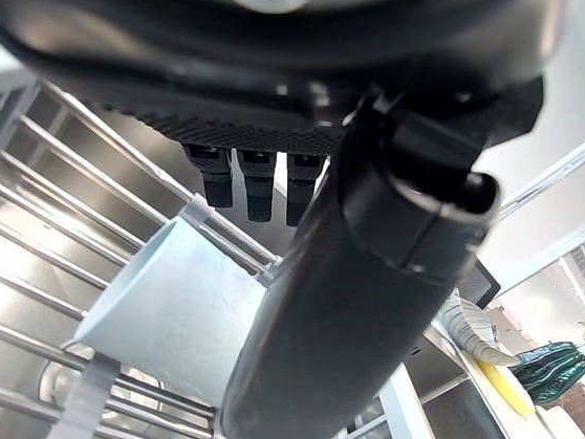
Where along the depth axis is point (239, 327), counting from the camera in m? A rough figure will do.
~0.19 m
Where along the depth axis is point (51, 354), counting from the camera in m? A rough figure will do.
~0.17 m
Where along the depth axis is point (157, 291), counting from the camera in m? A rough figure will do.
~0.17 m
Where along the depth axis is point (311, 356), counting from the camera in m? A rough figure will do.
~0.07 m
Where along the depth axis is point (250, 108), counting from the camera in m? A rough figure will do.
~0.06 m
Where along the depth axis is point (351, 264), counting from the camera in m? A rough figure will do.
~0.06 m
